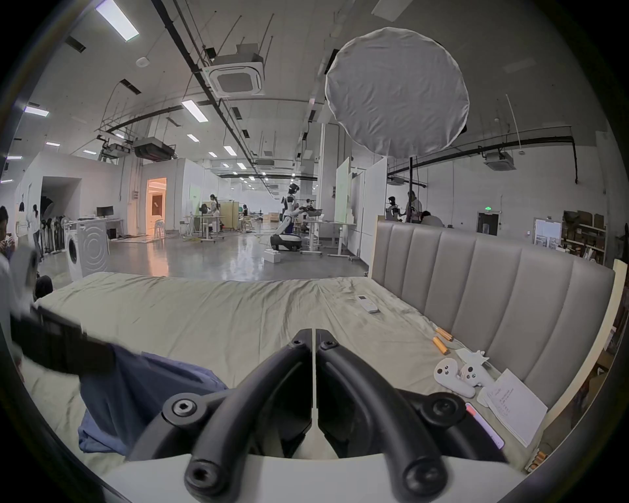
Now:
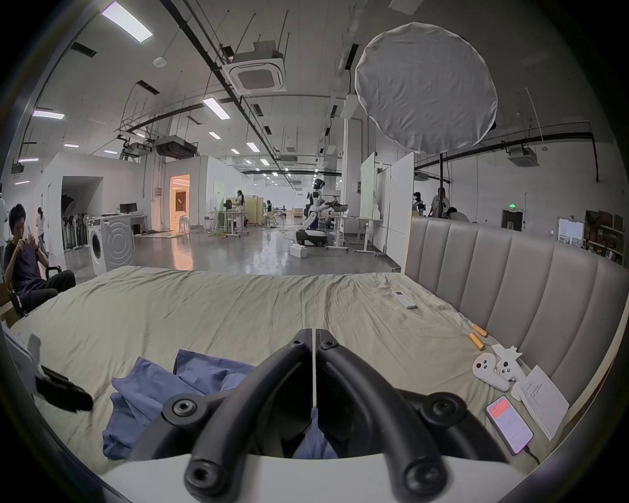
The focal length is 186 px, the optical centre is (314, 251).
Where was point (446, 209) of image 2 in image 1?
[416, 213]
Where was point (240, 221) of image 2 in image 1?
[216, 225]
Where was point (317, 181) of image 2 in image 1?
[292, 185]
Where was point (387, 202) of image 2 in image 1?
[360, 206]
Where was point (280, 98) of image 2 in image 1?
[258, 101]
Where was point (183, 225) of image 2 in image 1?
[159, 229]
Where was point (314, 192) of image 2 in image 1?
[288, 197]
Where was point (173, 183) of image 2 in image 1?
[149, 186]
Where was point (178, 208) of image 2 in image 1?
[154, 212]
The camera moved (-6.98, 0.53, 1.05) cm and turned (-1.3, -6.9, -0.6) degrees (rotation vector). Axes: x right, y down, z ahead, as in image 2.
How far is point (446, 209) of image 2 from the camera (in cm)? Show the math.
Same point in image 1: (416, 213)
Lens distortion: too large to triangulate
Depth by eye ≈ 324.1 cm
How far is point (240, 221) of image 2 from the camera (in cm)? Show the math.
Same point in image 1: (216, 225)
Lens distortion: too large to triangulate
Depth by eye ≈ 606.7 cm
